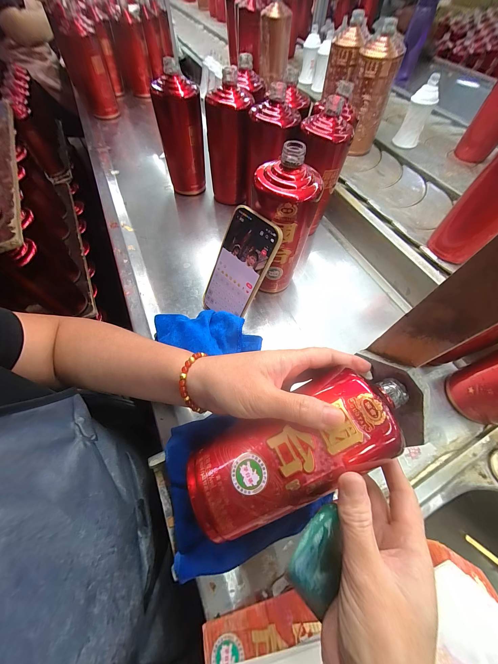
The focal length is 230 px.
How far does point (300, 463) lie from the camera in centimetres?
17.1

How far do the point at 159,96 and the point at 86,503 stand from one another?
57.3 cm

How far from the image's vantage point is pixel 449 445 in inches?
11.51

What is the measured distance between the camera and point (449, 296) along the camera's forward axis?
0.159m

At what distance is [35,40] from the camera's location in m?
0.747

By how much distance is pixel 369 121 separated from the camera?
50.2cm

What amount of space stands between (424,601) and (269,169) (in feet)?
1.258

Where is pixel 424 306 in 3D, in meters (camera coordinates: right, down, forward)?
(0.134, -0.019, 0.178)

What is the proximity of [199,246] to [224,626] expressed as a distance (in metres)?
0.494

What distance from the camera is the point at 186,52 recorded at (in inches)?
33.11

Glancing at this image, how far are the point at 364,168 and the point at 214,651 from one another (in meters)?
0.797

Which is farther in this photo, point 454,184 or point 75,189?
point 75,189

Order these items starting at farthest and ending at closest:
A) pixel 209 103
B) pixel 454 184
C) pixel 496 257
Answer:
pixel 454 184 > pixel 209 103 > pixel 496 257

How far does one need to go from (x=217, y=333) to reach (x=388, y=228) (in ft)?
1.247

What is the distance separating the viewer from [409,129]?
20.63 inches

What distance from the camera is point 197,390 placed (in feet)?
0.672

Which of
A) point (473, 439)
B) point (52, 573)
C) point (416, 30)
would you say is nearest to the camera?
point (52, 573)

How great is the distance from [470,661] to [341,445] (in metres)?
0.233

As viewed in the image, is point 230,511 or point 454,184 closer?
point 230,511

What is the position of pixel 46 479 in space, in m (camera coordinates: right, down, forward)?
(-0.154, 0.112, 0.177)

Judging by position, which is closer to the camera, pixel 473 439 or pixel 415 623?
pixel 415 623

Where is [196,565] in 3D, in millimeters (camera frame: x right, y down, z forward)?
(-43, 193, 192)

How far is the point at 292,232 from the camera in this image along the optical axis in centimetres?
29.3
